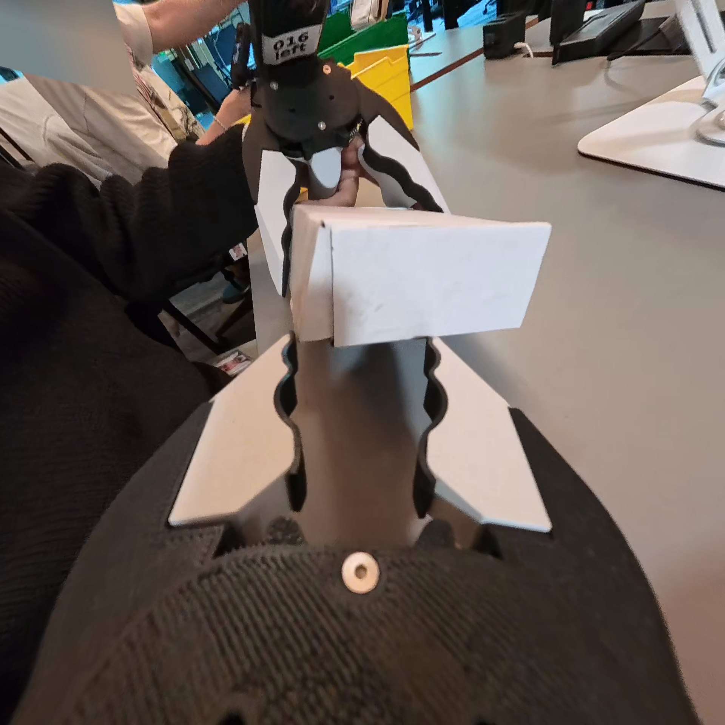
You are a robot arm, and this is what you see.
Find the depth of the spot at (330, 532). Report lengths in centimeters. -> That's 17.1 centimeters.
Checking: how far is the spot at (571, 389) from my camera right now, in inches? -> It's roughly 6.8 inches from the lens.
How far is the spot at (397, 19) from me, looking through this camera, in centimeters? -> 70.7 centimeters from the camera.
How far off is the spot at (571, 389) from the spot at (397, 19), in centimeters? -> It's about 97.5 centimeters.
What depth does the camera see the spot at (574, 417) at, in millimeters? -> I'd say 164 millimeters.
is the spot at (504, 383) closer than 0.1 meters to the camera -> No
